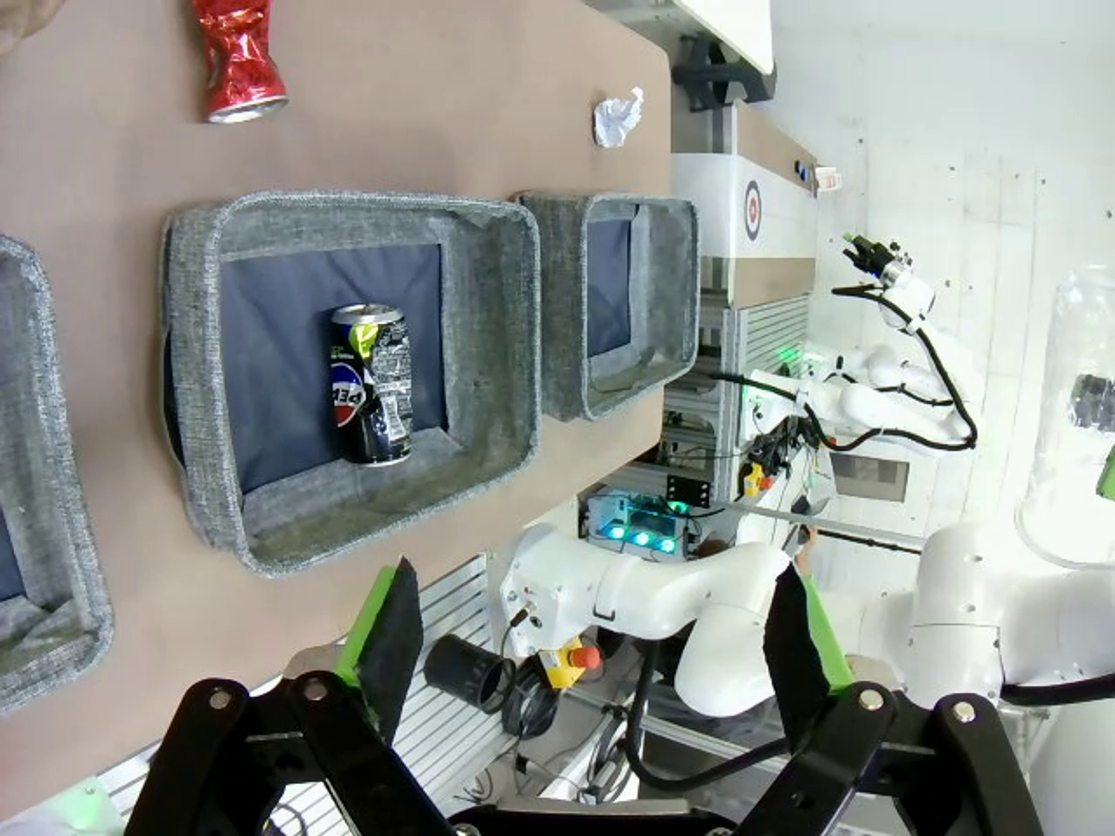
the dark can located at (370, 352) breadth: 5.8cm
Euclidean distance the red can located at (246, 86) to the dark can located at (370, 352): 20.0cm
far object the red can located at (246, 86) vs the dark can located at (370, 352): the dark can
